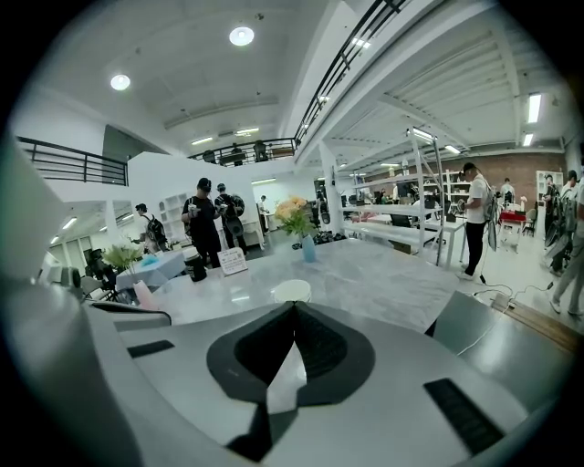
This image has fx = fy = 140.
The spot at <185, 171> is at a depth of 2.84 m.
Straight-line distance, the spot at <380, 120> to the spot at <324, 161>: 1.56 m.
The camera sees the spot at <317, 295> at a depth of 0.38 m.
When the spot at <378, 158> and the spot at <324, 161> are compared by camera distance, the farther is the spot at <324, 161>.
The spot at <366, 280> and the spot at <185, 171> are 4.37 m apart.
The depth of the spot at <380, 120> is 2.14 m.
